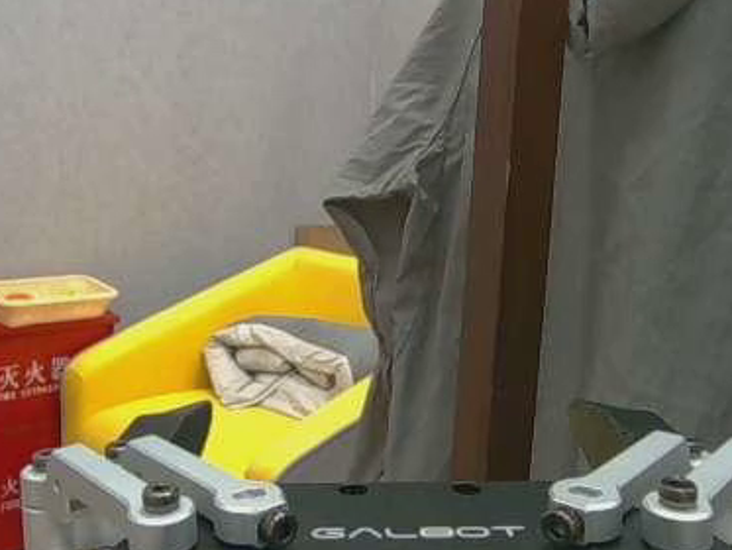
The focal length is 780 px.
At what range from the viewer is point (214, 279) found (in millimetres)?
2299

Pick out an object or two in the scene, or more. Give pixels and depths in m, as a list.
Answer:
- yellow tub (144, 370): 1.823 m

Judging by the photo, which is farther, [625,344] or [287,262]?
[287,262]

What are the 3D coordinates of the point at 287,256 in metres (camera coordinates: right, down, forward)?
(-0.215, -0.053, 2.131)

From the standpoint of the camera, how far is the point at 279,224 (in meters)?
2.442

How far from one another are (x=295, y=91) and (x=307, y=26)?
208 millimetres

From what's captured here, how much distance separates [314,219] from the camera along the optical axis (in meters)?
2.518

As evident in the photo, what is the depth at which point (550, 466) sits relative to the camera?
51.3cm

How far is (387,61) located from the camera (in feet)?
8.449

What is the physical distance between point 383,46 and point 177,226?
96.6 centimetres

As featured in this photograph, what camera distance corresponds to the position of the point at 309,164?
248.0 cm

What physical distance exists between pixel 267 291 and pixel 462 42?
1.439m

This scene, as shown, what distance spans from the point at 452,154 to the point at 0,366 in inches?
54.84

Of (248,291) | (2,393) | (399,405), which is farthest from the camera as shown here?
(248,291)

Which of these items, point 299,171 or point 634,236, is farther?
point 299,171

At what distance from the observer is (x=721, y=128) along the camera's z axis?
40.8 cm

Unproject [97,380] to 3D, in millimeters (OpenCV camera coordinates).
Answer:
(-605, 235, 1745)

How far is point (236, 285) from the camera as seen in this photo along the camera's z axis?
199.5cm
